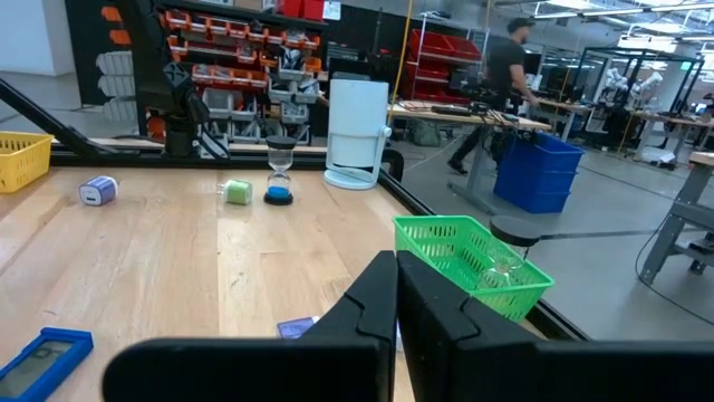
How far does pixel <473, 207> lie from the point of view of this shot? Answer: The camera is 284.9 centimetres from pixel <473, 207>.
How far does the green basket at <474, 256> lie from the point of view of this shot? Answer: The camera is 44.0 centimetres from the green basket at <474, 256>.
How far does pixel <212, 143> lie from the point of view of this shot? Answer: The camera is 70.3 centimetres from pixel <212, 143>.
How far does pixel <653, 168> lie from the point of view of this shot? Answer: The camera is 480.7 centimetres from pixel <653, 168>.
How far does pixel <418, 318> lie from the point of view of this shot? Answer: The camera is 7.6 centimetres from pixel <418, 318>.
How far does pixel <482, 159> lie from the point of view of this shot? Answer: The camera is 287.4 centimetres from pixel <482, 159>.
